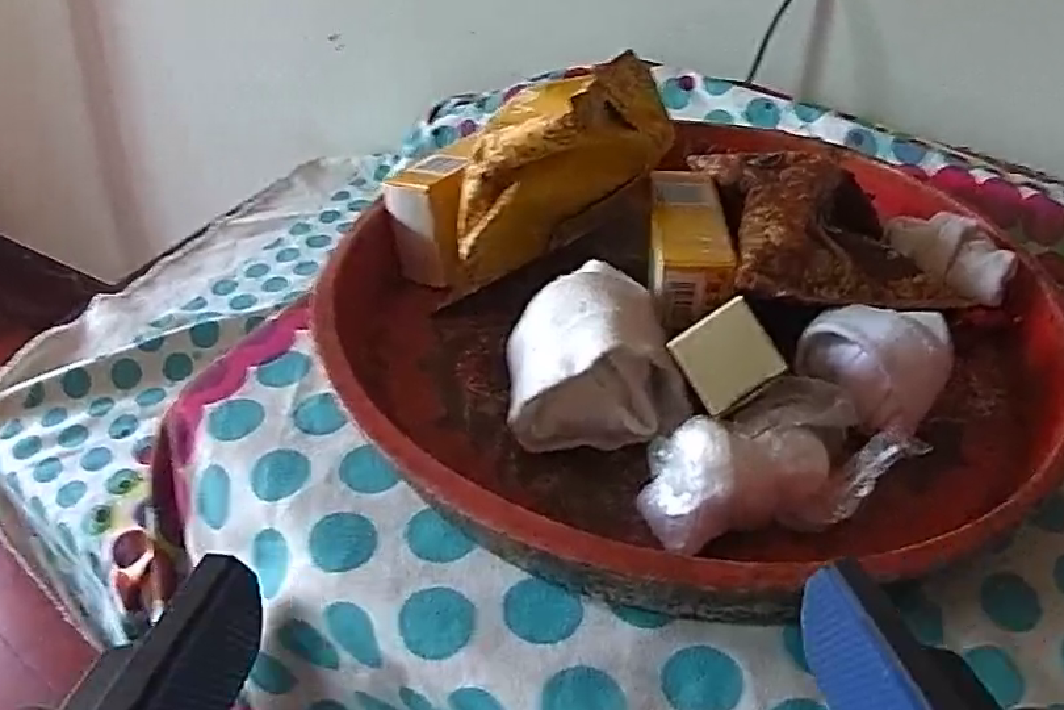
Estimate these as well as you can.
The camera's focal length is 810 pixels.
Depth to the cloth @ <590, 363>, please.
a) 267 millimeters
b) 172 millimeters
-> a
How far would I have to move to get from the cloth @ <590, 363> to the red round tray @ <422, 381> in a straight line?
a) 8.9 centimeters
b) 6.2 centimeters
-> a
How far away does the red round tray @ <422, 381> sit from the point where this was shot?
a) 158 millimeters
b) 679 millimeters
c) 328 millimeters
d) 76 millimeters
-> c
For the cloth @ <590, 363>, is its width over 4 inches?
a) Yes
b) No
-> b
